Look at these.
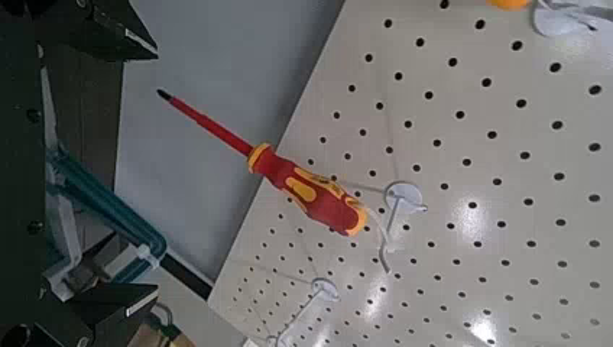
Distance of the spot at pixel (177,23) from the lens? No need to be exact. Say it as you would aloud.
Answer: Fourteen inches
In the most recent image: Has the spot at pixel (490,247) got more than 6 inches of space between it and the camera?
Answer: Yes
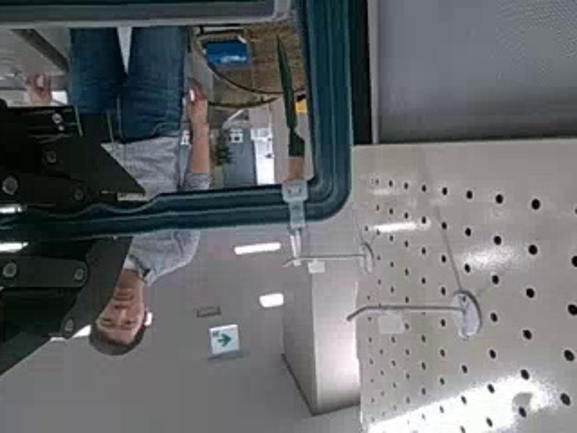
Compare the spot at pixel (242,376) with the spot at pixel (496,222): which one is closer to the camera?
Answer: The spot at pixel (496,222)
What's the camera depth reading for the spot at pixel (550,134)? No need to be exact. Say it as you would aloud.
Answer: Ten inches
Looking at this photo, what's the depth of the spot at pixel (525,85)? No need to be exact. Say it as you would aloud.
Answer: Ten inches
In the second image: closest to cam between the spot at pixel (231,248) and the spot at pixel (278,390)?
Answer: The spot at pixel (278,390)
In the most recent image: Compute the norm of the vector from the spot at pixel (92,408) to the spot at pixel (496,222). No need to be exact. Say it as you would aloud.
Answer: One hundred fifteen inches
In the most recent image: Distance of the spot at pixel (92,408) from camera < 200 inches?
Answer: Yes
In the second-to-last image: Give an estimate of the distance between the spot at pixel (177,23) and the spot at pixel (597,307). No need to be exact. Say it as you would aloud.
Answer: Twenty inches
